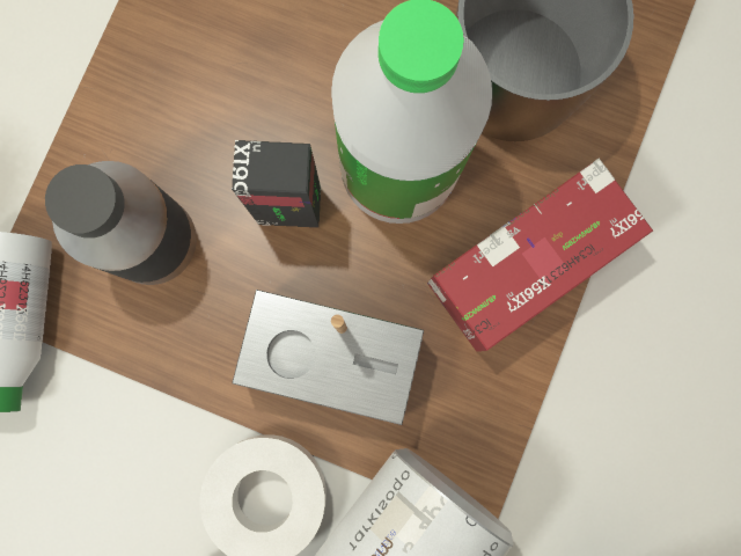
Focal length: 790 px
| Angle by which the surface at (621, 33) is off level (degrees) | 89 |
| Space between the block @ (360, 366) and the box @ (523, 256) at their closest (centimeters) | 2 |
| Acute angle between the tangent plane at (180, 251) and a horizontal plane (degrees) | 90 |
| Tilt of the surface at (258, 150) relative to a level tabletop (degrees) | 0 |
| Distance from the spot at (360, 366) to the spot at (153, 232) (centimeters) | 12 |
